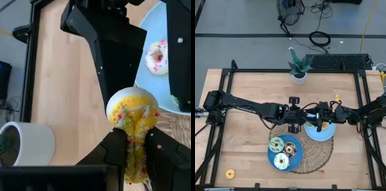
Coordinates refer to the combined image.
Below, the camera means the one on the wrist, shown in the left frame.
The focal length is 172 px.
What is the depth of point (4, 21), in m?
2.659
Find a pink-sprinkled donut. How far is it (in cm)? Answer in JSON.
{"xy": [156, 56], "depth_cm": 24.4}
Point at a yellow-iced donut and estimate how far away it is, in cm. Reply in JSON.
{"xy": [134, 110], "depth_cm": 9.3}
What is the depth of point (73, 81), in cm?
36.7
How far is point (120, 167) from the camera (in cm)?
6.3
